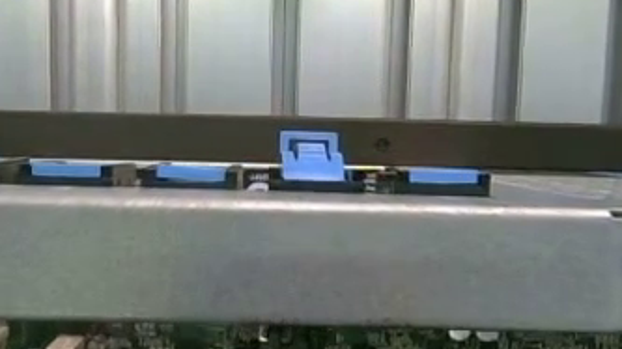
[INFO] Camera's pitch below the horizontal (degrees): 85
